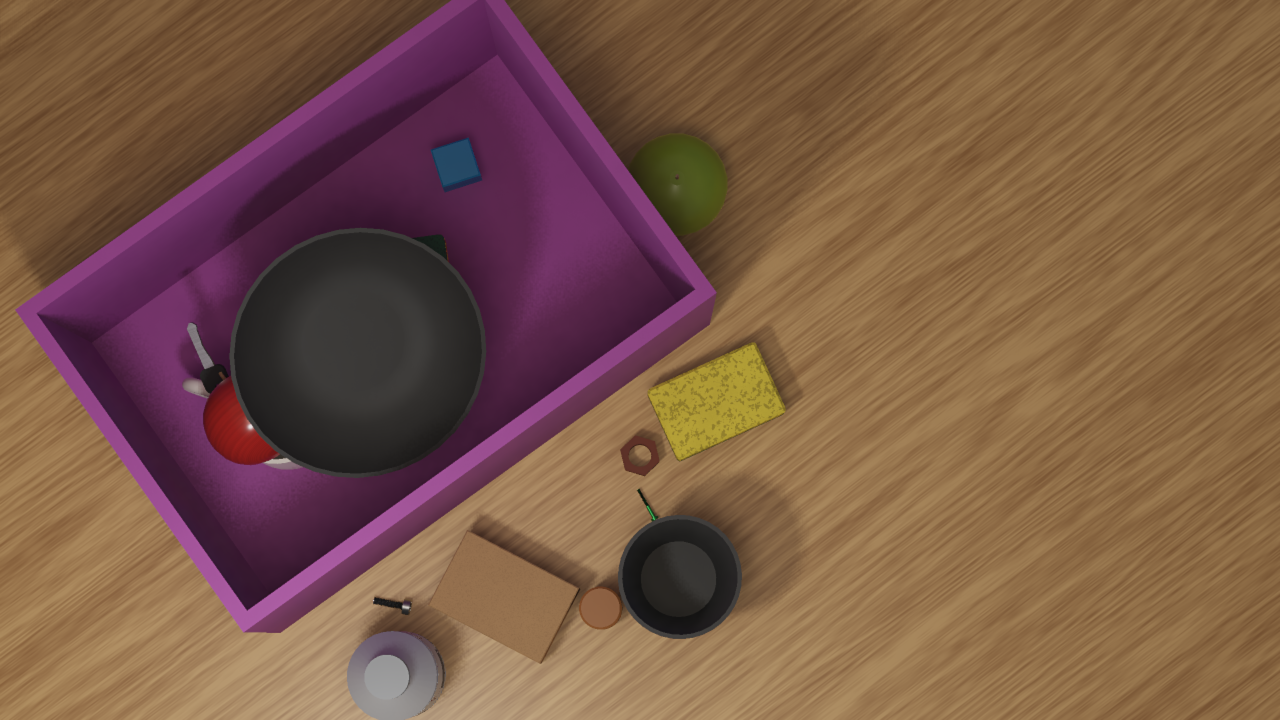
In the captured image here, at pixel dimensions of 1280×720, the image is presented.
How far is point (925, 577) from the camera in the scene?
7.718 feet

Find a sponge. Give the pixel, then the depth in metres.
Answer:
(716, 401), 2.335 metres

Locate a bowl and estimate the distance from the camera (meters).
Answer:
[357, 352], 2.237 meters

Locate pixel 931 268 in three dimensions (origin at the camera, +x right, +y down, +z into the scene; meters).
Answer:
(0.211, -0.066, 2.371)

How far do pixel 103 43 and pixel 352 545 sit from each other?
47.7 cm

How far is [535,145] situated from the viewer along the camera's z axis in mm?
2376

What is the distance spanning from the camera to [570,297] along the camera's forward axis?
2.367m

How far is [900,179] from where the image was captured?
7.797 ft

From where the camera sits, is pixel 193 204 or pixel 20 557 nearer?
pixel 193 204

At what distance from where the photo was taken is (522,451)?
7.523 ft

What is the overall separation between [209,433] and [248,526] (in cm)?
13.8

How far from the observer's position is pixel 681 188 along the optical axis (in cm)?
230.9

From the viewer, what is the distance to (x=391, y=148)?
2376 millimetres

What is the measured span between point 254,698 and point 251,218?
34.3cm

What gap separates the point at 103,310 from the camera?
89.98 inches

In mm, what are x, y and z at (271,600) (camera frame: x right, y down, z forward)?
(-240, 157, 2132)

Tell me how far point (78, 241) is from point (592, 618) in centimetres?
46.6

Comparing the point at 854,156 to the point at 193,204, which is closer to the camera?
the point at 193,204
